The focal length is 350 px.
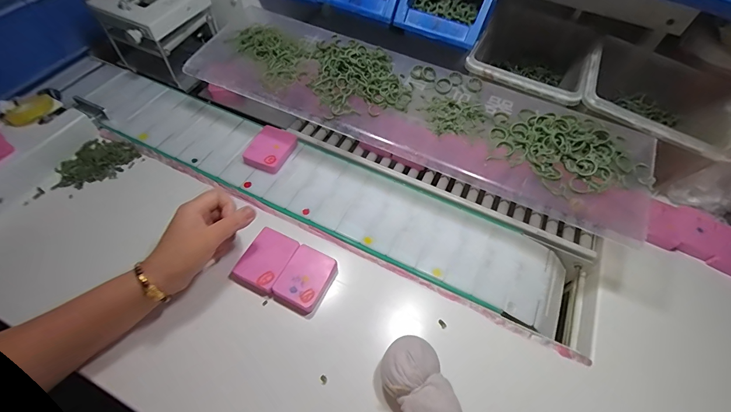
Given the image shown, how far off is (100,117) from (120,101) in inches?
2.05

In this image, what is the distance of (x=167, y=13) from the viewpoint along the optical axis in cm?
53.3

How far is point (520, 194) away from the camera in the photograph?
1.322 ft

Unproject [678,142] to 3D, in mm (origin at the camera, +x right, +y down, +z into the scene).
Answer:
(391, -79, 434)

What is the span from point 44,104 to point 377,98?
18.50 inches

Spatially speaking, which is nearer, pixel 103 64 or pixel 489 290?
pixel 489 290

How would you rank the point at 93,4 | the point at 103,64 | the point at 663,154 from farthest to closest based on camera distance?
the point at 103,64 > the point at 93,4 > the point at 663,154

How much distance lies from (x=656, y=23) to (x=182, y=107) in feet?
2.455

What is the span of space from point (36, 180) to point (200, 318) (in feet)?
1.051

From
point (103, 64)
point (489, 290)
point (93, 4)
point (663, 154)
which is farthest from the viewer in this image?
point (103, 64)

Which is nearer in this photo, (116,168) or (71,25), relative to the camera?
(116,168)

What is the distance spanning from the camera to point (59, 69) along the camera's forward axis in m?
0.610

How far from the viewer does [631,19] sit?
1.755 ft

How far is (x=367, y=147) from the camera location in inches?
21.57

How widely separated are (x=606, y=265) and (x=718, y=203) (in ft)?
0.671

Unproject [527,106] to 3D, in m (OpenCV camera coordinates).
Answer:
(0.220, -0.135, 0.471)

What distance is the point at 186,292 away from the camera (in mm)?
415

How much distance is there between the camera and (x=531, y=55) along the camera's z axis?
2.015 ft

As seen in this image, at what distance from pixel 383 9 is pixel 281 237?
35.7 cm

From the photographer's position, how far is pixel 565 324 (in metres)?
0.450

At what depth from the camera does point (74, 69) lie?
0.614 m

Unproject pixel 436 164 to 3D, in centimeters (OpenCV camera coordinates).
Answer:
(8.6, -5.0, 41.7)
